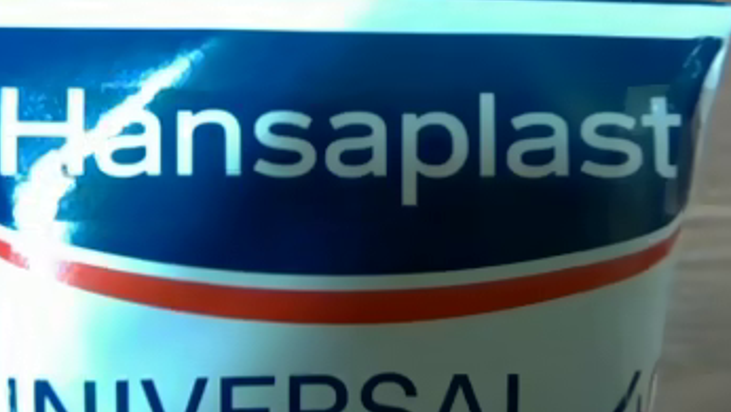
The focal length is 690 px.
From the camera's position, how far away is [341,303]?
0.061 m

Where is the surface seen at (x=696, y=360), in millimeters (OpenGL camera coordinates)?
(145, -68, -316)

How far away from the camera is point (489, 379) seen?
0.064m

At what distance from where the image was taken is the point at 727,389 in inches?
12.37

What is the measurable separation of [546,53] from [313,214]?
0.98 inches

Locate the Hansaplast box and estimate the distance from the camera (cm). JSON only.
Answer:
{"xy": [332, 256], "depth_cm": 6.0}

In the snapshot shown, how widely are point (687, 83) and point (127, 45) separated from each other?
5.0 centimetres

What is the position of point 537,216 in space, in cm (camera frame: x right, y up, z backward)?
(1.5, -0.1, -6.2)

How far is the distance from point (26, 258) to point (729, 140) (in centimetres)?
31.9

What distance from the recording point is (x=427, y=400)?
6.3 cm

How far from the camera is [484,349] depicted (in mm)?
63

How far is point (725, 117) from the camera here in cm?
31.3

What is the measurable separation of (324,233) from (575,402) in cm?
2.9

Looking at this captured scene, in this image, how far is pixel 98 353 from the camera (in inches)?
2.30

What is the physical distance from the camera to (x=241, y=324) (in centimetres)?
6.0
